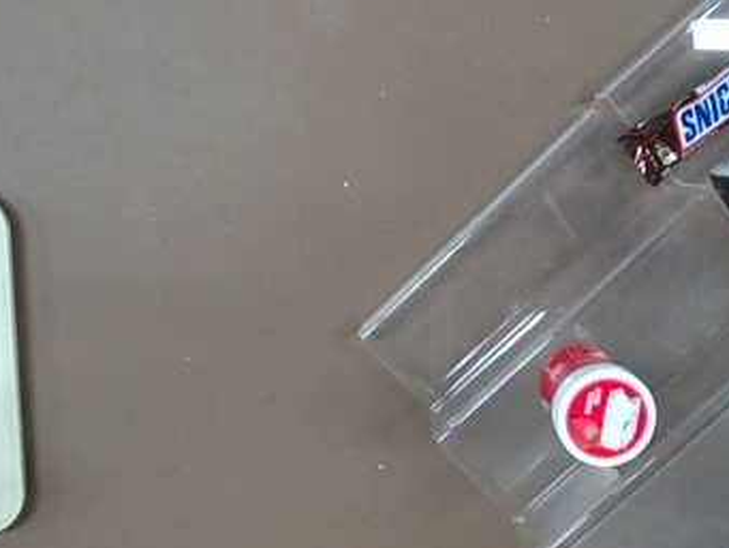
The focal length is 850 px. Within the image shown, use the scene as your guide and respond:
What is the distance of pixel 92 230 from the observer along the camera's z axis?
0.613m

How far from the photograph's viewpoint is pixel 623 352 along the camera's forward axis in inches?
23.02

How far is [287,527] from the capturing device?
0.625m

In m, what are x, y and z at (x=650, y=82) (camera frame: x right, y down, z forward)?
(0.192, -0.129, 0.562)

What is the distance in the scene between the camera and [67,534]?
0.642m

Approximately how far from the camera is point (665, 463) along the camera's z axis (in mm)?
507

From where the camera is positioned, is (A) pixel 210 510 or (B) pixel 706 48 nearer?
(B) pixel 706 48

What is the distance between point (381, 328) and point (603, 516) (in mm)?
196

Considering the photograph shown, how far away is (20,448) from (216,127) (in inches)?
10.78

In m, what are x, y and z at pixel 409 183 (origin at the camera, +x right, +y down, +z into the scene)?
(0.031, -0.063, 0.590)

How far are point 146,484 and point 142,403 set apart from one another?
0.201ft

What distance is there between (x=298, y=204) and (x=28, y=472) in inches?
11.01

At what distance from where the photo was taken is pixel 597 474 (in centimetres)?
53.0

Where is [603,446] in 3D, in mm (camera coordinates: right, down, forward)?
(117, 84, 404)

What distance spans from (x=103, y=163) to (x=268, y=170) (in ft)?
0.375

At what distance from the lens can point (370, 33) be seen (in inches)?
22.86

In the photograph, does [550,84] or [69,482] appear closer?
[550,84]

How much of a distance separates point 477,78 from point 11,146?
325 millimetres

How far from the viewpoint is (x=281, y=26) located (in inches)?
23.04

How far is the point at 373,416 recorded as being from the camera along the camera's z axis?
2.001 ft
